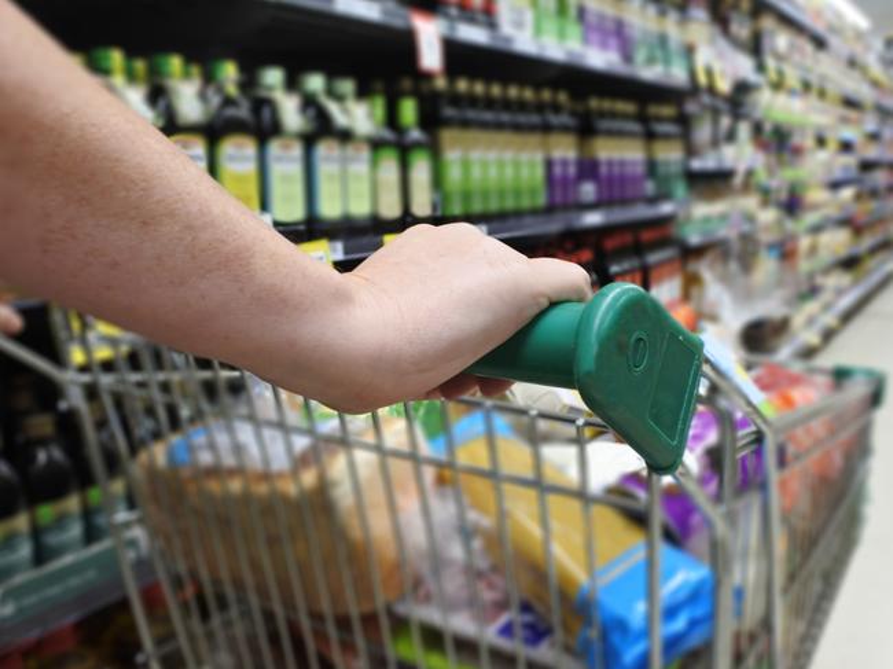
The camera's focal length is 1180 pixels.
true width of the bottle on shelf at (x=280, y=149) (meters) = 0.06
